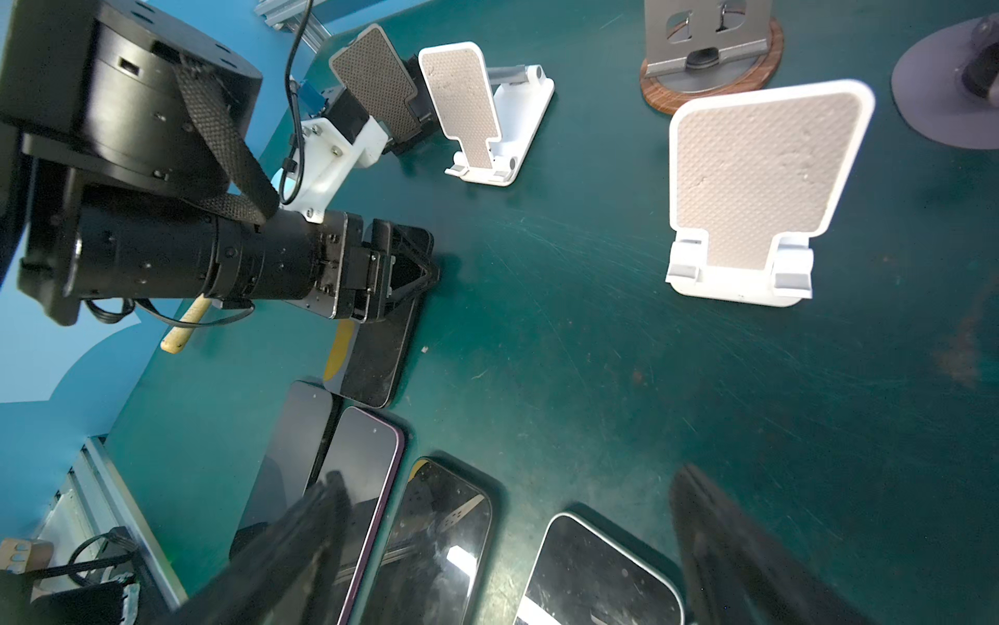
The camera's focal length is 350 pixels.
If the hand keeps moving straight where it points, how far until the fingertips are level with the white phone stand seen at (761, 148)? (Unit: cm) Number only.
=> 9.2
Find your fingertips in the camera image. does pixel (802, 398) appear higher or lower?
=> higher
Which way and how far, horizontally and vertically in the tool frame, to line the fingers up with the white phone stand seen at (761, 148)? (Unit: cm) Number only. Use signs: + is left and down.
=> [-11.0, -7.0]
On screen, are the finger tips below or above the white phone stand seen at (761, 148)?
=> below
